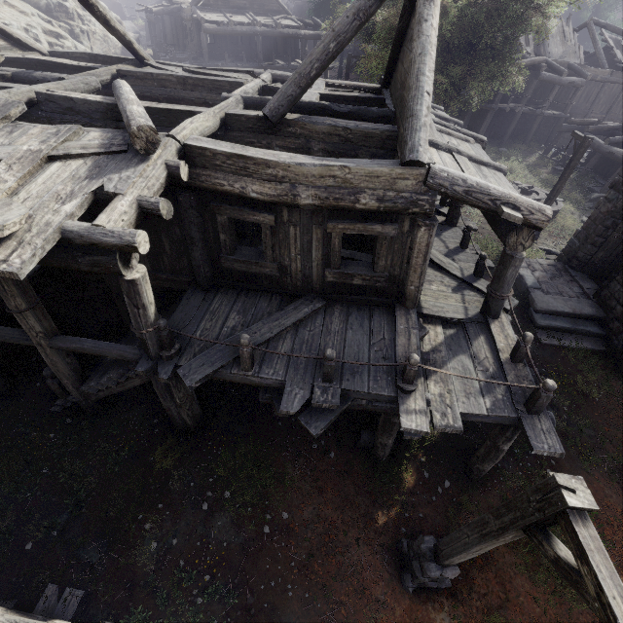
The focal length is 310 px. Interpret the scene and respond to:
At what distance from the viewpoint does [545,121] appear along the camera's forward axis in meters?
28.3

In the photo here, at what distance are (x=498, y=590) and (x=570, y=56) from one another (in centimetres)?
3874

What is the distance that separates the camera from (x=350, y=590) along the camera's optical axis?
5.98 m

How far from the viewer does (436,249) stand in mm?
9406

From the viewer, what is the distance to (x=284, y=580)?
19.7ft

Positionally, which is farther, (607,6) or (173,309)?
(607,6)

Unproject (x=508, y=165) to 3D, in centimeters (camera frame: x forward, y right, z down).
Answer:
(2262, 1432, -1057)

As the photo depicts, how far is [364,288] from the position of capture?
7137mm

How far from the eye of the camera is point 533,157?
24953mm

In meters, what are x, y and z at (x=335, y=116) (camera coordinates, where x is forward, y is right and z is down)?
(8.51, 0.65, -5.33)

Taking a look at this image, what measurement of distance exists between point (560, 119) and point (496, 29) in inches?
588

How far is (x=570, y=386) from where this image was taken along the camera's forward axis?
10000 mm

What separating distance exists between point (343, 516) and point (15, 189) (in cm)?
829

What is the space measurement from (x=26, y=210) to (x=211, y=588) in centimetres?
698

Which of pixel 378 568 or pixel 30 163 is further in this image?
pixel 378 568

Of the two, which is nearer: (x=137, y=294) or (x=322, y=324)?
(x=137, y=294)

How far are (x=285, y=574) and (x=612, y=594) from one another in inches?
213

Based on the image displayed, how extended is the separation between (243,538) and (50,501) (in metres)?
4.07

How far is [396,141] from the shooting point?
7.07 meters

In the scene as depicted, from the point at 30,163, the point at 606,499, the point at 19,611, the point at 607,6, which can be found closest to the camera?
the point at 30,163

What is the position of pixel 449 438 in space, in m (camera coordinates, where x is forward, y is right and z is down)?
(8.11, 3.59, 3.31)

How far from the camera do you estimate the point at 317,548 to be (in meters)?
6.39

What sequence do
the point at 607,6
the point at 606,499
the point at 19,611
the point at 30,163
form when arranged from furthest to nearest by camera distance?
the point at 607,6
the point at 606,499
the point at 19,611
the point at 30,163
